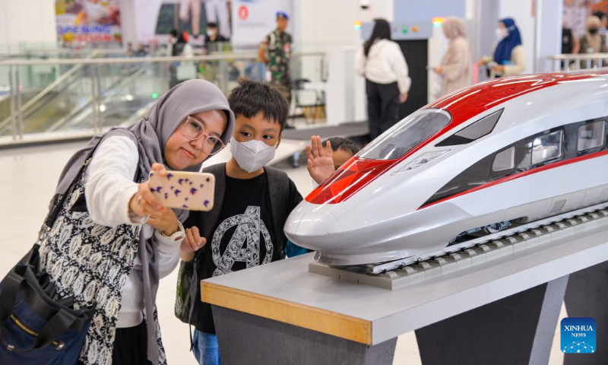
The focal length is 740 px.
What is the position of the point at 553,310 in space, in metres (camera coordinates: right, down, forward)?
(0.72, 0.37, 2.14)

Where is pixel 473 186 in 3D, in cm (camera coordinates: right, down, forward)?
(46, 1, 198)

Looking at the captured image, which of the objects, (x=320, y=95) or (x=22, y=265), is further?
(x=320, y=95)

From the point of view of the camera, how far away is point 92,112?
1057 centimetres

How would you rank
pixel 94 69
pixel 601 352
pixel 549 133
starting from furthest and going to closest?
pixel 94 69 > pixel 601 352 > pixel 549 133

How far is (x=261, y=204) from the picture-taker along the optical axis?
2.16m

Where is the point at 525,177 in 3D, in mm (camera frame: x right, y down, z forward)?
(632, -14, 2105)

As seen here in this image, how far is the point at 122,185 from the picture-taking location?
4.78ft

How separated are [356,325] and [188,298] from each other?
850 millimetres

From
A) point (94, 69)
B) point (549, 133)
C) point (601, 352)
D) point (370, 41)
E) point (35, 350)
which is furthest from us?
point (94, 69)

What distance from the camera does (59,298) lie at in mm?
1685

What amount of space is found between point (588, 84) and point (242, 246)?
1221 mm

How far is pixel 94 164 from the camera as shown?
1588 mm

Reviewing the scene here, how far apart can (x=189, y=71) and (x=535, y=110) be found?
9529 millimetres

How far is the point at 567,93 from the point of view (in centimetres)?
228

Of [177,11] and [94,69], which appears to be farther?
[177,11]

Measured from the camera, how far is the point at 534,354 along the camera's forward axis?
216cm

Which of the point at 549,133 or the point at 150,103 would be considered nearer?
the point at 549,133

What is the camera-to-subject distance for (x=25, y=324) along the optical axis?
1.63 meters

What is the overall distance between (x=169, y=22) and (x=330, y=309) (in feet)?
53.8

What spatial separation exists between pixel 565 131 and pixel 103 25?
1657 centimetres

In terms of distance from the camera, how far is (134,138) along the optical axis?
1.70 m

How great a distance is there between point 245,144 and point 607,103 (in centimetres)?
120
